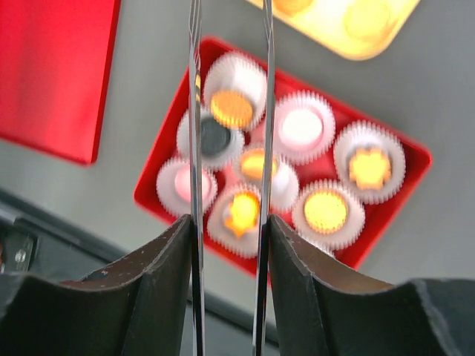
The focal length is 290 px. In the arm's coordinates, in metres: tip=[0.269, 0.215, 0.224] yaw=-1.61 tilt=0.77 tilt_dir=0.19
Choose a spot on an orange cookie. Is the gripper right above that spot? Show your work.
Orange cookie: pixel (231, 109)
Going straight down, the gripper lands at: (268, 177)
Error right in the image ≈ -0.039 m
Error up in the image ≈ 0.077 m
Image right, in the arm's axes = (cos(yaw), sin(yaw)) = (cos(-1.61), sin(-1.61)) = (-0.039, -0.999)
Image up, in the arm's axes = (-sin(yaw), cos(yaw)) = (0.999, -0.039)
Move = error right × image right + error up × image up = -0.039 × (-0.039, -0.999) + 0.077 × (0.999, -0.039) = (0.078, 0.036) m
Target = tip + move = (0.269, 0.215) + (0.078, 0.036) = (0.347, 0.251) m
Length of the move = √(0.078² + 0.036²) = 0.086 m
Lined up (within 0.02 m)? 0.086 ≥ 0.02, so no
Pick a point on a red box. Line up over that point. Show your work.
Red box: pixel (380, 214)
Going straight down, the gripper lands at: (268, 177)
Error right in the image ≈ 0.120 m
Error up in the image ≈ -0.034 m
Image right, in the arm's axes = (cos(yaw), sin(yaw)) = (cos(-1.61), sin(-1.61)) = (-0.039, -0.999)
Image up, in the arm's axes = (-sin(yaw), cos(yaw)) = (0.999, -0.039)
Move = error right × image right + error up × image up = 0.120 × (-0.039, -0.999) + (-0.034) × (0.999, -0.039) = (-0.039, -0.119) m
Target = tip + move = (0.269, 0.215) + (-0.039, -0.119) = (0.230, 0.096) m
Length of the move = √((-0.039)² + (-0.119)²) = 0.125 m
Lined up to begin with (within 0.02 m)? 0.125 ≥ 0.02, so no
